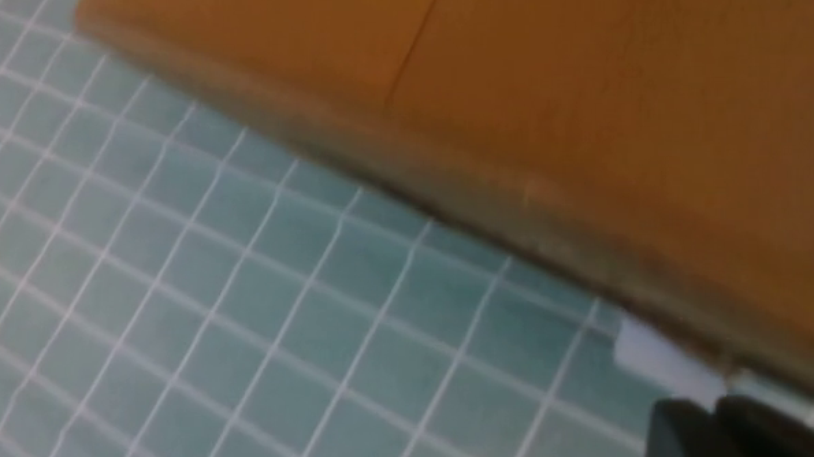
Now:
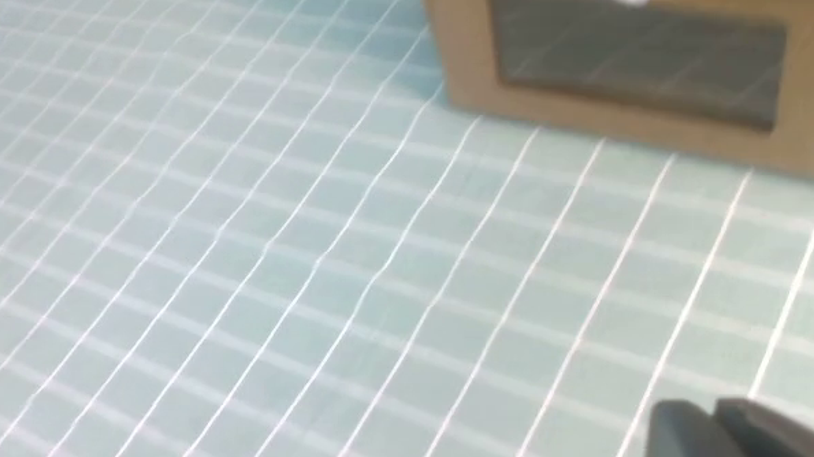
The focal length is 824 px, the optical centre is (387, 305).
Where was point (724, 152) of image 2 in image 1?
out of view
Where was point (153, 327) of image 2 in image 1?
[201, 346]
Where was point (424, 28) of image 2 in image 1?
out of view
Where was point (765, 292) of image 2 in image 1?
out of view
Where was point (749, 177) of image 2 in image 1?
out of view
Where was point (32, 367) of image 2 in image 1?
[59, 391]
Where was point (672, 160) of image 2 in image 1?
out of view
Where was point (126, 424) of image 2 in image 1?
out of view
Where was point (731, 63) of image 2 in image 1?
out of view
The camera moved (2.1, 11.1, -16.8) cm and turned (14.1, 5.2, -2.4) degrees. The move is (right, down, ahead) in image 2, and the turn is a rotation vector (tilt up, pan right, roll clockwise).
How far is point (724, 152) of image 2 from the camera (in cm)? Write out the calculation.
Match in image 1: out of view, so can't triangulate
Estimated depth ≈ 51.8 cm
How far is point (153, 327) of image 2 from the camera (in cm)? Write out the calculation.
Match in image 1: (201, 346)
Lens distortion: small
Corrected for the turn = (201, 346) rotated by (-14.1, -5.2, 2.4) degrees = (104, 550)
Disparity in y = 550 - 327 = 223 px
Pixels from centre = 550 - 305 = 245 px
Depth = (focal length * move down - pixels from centre * move ahead) / disparity = (824 * 11.1 - 245 * (-16.8)) / 223 = (9146.4 - (-4116)) / 223 = 13262.4 / 223 = 59.5 cm
